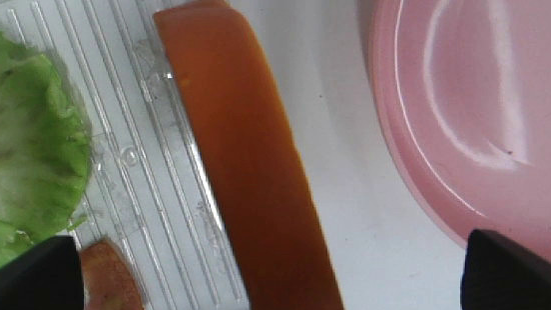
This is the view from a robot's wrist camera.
If the gripper moves 59 millimeters in the direction it points, is it still short of the green lettuce leaf at column 14, row 170, or not? Answer yes or no.
yes
does the gripper need to shift right to line up with the green lettuce leaf at column 14, row 170
Answer yes or no.
no
